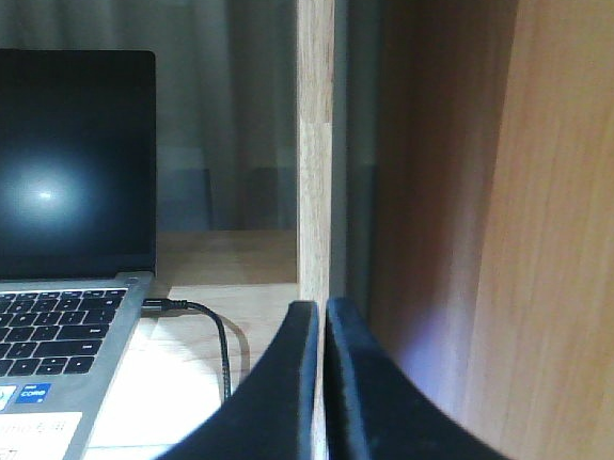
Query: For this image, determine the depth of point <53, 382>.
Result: It's 0.373 m away.
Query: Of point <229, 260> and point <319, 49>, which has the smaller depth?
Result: It looks like point <319, 49> is nearer.
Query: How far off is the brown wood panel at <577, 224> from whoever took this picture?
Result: 0.300 m.
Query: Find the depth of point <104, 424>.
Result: It's 0.353 m away.
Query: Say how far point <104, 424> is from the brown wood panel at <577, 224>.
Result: I'd say 0.318 m.
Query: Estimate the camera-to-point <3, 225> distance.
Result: Looks like 0.500 m.
